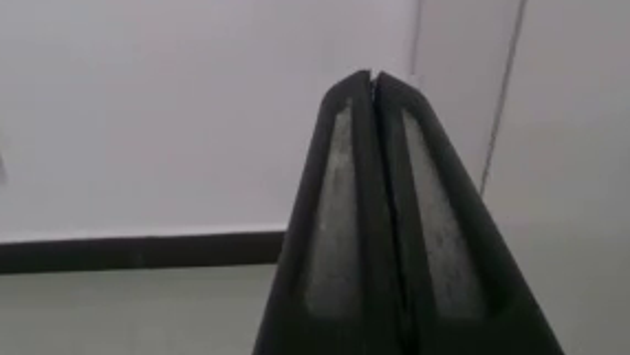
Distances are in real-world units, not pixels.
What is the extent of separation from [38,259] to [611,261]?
881mm

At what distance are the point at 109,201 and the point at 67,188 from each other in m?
0.07

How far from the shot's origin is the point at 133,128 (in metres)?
1.02

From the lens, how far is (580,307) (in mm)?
863

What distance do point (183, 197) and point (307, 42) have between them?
0.35 metres

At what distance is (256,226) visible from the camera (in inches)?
46.80

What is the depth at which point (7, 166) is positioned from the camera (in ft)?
3.48

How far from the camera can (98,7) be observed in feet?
2.87

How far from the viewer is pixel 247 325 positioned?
110.5cm

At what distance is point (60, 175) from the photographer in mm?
1079

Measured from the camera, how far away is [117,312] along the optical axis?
1.19 m

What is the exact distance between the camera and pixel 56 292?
120.6 centimetres

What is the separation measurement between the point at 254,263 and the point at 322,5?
51.3 centimetres

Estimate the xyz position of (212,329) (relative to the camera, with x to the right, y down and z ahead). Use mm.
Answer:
(-166, 241, 1170)

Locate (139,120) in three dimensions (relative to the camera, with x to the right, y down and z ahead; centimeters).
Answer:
(-24.9, -8.2, 101.1)

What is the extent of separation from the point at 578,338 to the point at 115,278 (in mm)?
732

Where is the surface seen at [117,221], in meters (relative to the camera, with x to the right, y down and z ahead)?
(-0.320, 0.069, 1.166)
